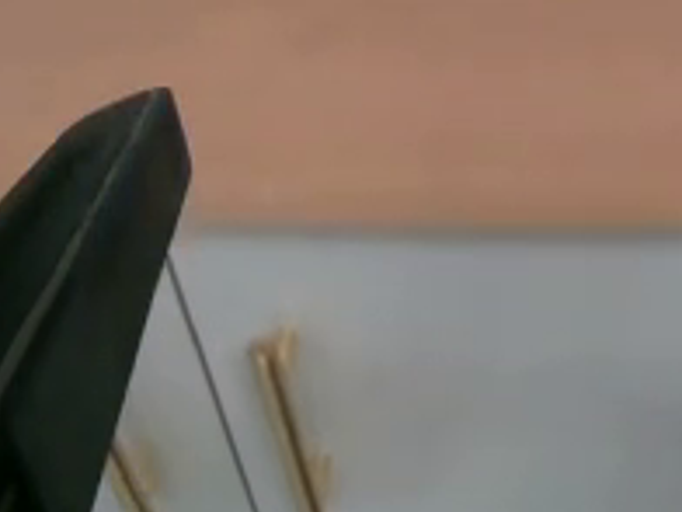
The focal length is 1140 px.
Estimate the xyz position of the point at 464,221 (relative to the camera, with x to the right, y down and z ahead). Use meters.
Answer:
(0.038, -0.011, 0.349)

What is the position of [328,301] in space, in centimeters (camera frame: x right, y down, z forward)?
(-0.4, 1.5, 39.1)

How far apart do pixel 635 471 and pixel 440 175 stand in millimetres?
182

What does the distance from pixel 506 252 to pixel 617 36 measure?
10.6cm

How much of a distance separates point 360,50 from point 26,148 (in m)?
0.121

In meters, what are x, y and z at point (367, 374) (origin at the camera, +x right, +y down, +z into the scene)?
(0.010, 0.043, 0.427)

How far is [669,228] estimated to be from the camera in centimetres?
33.7

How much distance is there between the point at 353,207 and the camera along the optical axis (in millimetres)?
359

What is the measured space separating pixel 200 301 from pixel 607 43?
0.564 feet

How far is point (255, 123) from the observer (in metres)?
0.394

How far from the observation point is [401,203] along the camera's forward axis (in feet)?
1.173

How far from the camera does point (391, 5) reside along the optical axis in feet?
1.427

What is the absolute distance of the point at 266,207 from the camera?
1.196 ft

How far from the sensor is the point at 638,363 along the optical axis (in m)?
0.400

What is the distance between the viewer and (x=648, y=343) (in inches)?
15.28

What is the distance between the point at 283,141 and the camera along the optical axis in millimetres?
386
